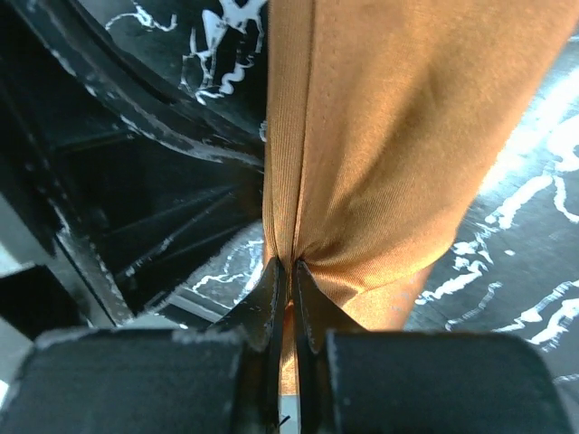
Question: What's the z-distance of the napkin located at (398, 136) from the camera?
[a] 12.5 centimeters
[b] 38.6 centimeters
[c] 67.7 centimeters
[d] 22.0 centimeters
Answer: [a] 12.5 centimeters

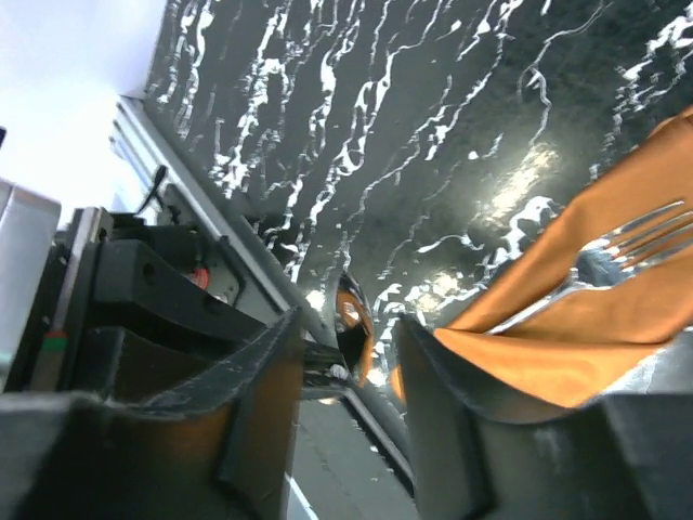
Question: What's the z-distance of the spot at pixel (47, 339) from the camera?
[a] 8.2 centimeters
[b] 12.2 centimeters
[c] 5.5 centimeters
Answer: [b] 12.2 centimeters

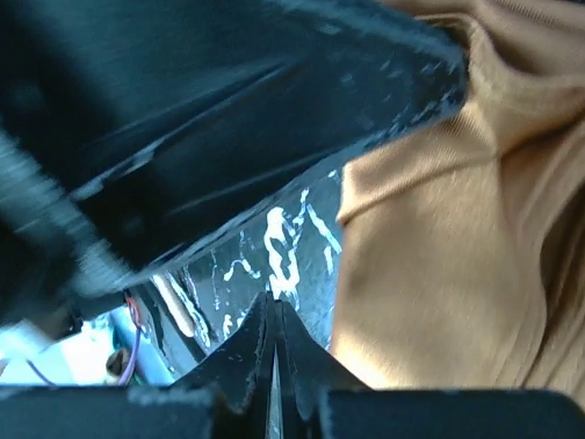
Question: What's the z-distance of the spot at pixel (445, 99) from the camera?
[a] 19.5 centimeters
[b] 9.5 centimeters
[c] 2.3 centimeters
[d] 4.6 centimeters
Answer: [b] 9.5 centimeters

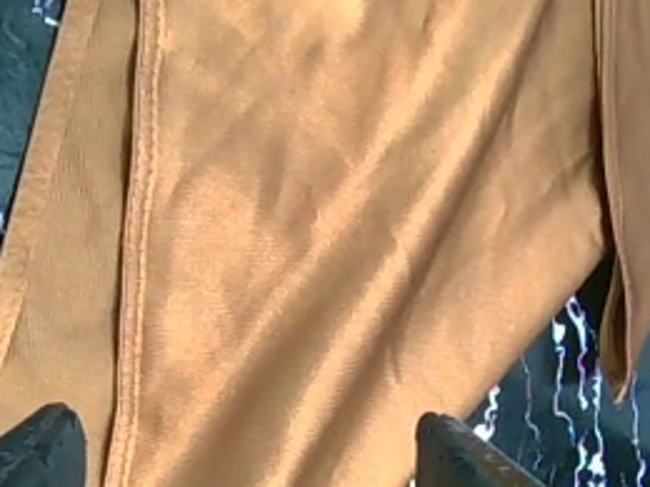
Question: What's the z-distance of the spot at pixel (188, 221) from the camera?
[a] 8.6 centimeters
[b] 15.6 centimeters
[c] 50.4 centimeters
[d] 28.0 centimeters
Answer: [d] 28.0 centimeters

